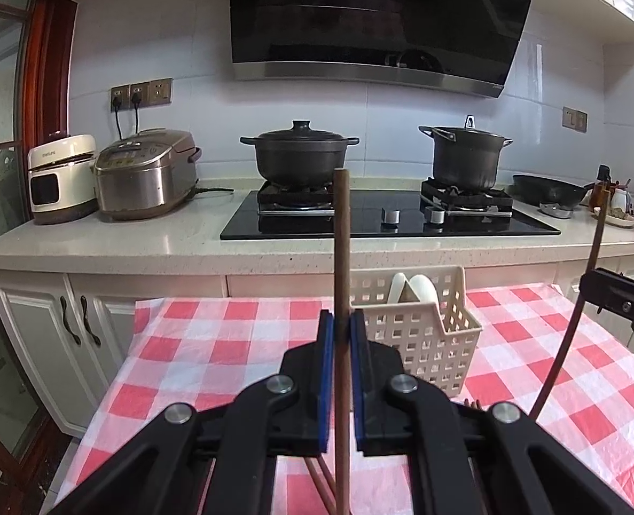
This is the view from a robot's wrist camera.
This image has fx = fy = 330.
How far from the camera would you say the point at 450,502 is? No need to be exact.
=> By my estimate, the point at 450,502 is 4 cm from the camera.
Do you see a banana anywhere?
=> no
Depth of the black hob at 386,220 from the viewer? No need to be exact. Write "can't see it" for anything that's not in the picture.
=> From where the picture was taken, the black hob at 386,220 is about 67 cm away.
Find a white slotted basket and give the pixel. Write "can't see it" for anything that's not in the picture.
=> 429,342
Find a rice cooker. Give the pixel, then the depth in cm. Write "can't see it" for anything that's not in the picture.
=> 146,174, 71 cm
